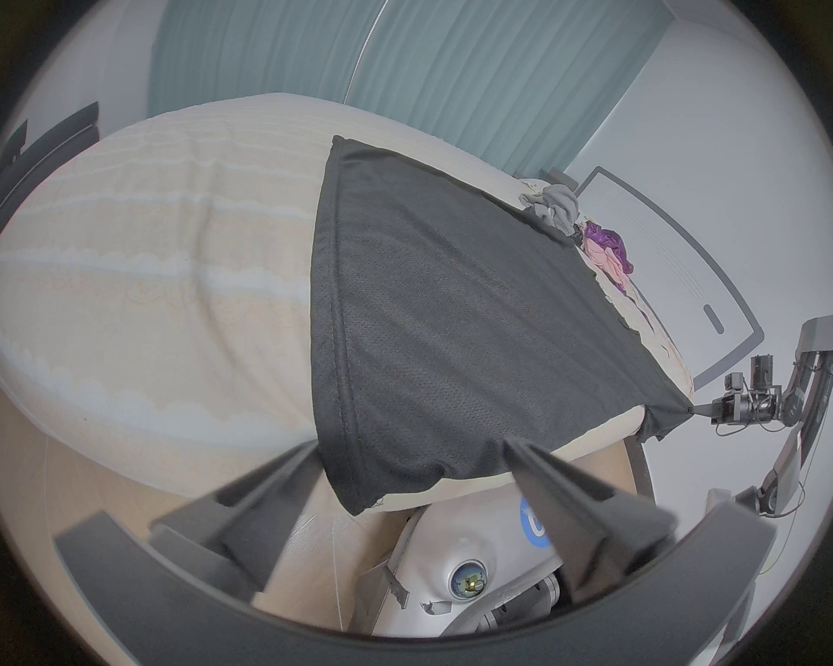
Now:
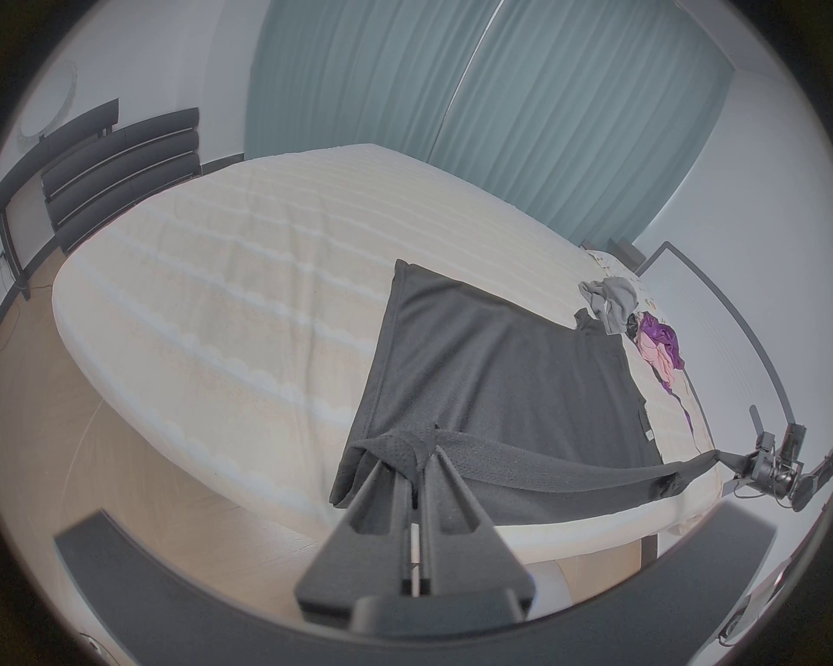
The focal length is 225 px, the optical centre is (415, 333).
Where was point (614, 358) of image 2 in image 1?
[569, 253]
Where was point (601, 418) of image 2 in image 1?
[577, 296]
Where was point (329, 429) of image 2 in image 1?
[231, 300]
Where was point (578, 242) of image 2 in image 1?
[511, 173]
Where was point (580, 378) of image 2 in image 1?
[545, 259]
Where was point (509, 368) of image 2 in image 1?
[470, 236]
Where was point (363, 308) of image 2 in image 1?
[279, 183]
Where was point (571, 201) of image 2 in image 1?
[498, 133]
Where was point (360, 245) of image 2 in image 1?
[273, 144]
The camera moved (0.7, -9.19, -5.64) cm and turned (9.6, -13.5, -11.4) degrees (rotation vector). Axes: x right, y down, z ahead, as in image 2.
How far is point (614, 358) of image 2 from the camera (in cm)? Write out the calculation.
Same point in image 1: (569, 253)
Lens distortion: too large to triangulate
Depth by eye ~ 40.9 cm
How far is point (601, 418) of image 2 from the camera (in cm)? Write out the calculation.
Same point in image 1: (577, 296)
Lens distortion: too large to triangulate
Depth by eye ~ 28.1 cm
